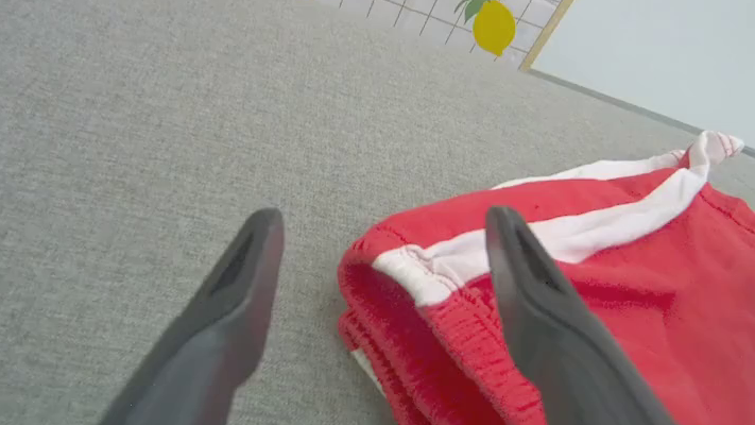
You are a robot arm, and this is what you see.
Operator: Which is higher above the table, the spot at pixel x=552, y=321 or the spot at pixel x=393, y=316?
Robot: The spot at pixel x=552, y=321.
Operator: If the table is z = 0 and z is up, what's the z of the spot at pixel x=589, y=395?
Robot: 102 mm.
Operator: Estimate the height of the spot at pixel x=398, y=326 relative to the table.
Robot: 29 mm.
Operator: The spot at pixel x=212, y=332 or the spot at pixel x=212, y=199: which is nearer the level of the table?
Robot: The spot at pixel x=212, y=199.
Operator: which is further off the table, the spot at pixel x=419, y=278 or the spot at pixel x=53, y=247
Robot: The spot at pixel x=419, y=278.
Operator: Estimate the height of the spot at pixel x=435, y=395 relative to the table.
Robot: 30 mm.
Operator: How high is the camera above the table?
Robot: 154 mm.
